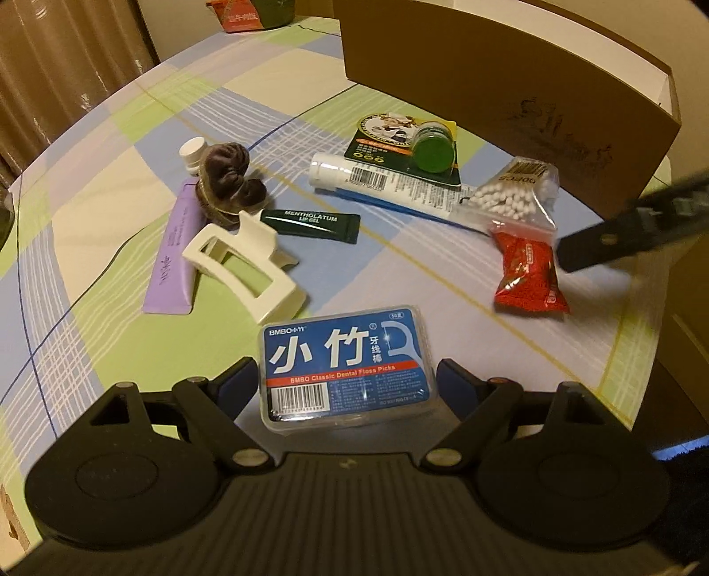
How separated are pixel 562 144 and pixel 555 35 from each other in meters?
0.092

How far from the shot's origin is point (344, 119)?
0.304 meters

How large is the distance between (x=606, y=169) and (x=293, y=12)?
0.618 meters

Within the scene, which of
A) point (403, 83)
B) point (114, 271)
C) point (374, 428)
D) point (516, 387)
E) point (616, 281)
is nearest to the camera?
point (516, 387)

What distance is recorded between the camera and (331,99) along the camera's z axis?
32.7cm

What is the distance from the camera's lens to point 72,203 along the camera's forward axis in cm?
29.2

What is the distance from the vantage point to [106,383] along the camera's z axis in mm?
186

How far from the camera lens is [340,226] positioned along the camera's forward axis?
0.741 feet

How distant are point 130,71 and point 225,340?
1516mm

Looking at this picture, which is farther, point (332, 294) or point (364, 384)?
point (332, 294)

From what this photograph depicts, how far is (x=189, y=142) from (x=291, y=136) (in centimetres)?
10.0

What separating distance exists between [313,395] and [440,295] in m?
0.104

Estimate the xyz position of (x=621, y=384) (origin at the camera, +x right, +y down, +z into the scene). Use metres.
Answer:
(0.181, 0.067, 0.155)

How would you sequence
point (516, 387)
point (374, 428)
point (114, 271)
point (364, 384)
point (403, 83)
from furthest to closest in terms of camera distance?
point (403, 83) > point (114, 271) > point (374, 428) > point (364, 384) > point (516, 387)

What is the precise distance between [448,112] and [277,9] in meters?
0.446

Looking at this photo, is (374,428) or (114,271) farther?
(114,271)

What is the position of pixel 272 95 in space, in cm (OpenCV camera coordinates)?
(-9.1, -22.5, 34.5)

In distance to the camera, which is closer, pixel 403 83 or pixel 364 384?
pixel 364 384

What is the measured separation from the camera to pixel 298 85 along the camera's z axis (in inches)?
13.81

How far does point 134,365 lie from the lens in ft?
0.629

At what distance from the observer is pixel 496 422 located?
0.072 m

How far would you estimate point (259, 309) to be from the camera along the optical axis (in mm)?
176

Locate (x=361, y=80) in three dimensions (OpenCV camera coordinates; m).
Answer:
(0.016, -0.237, 0.337)
